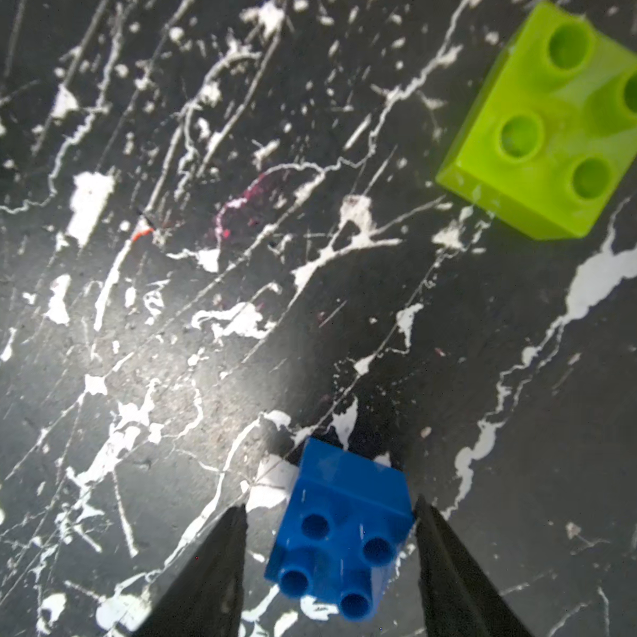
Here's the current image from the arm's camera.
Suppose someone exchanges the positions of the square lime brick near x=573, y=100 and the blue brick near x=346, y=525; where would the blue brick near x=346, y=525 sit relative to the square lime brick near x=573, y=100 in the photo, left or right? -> right
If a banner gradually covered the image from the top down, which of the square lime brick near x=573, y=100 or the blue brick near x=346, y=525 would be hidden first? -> the square lime brick
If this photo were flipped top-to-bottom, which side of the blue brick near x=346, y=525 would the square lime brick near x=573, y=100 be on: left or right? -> right
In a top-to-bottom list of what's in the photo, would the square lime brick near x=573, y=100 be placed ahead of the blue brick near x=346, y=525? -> yes
